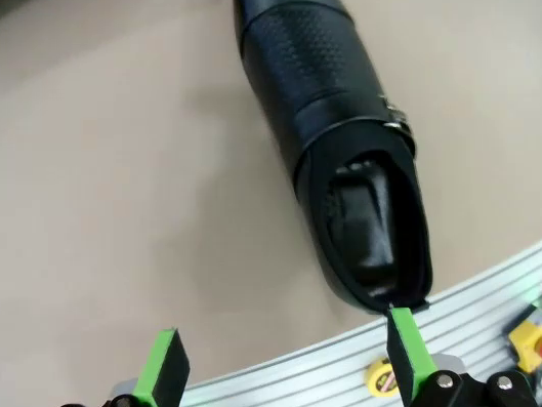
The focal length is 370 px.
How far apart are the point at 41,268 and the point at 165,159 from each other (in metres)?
0.142

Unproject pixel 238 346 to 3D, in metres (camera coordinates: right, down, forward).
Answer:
(-0.028, 0.120, 0.298)

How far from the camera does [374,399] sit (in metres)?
0.495

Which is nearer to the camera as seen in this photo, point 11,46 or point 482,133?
point 11,46

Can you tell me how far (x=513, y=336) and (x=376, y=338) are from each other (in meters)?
0.235

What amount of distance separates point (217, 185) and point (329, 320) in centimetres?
14.7

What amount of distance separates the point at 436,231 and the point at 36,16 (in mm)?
382

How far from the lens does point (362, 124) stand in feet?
0.614

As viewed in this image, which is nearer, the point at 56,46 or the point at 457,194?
the point at 56,46

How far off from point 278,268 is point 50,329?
0.691ft

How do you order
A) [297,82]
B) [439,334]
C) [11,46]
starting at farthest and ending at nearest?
[439,334] > [11,46] > [297,82]

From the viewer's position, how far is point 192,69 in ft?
0.839

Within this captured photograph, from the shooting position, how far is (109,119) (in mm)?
254

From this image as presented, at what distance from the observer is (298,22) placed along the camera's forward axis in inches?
8.24

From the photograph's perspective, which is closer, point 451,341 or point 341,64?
point 341,64

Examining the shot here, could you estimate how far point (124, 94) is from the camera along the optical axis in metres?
0.253

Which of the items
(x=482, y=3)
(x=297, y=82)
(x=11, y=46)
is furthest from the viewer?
(x=482, y=3)

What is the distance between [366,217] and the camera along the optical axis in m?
0.210

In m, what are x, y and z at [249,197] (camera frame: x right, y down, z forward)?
(-0.016, -0.005, 0.277)

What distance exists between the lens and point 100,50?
0.244 metres

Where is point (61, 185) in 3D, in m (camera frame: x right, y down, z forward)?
(-0.162, -0.016, 0.258)

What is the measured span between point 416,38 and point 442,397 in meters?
0.275

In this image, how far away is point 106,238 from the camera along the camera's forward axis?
269 mm
